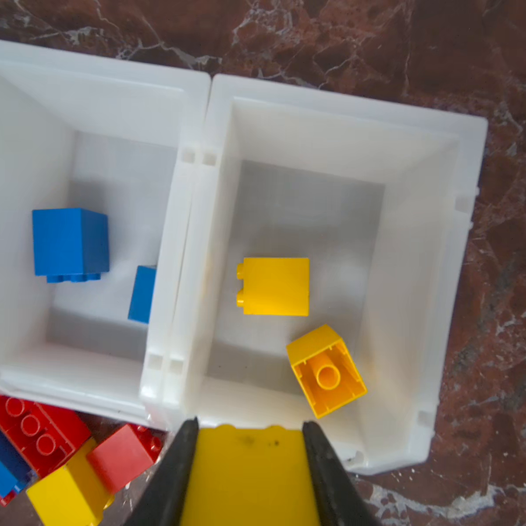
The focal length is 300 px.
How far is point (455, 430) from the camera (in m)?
0.20
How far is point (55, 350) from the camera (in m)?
0.21
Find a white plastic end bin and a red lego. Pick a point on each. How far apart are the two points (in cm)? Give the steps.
White plastic end bin: pixel (337, 179), depth ≈ 20.4 cm
Red lego: pixel (126, 453), depth ≈ 20.2 cm
Gap across the image ≈ 22.6 cm
Depth gap = 20.4 - 20.2 = 0.2 cm
Straight-line distance = √(gap across the image² + depth gap²) = √(22.6² + 0.2²) = 22.6 cm
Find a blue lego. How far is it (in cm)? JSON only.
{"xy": [68, 231], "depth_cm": 18.2}
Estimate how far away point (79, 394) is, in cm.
17.5
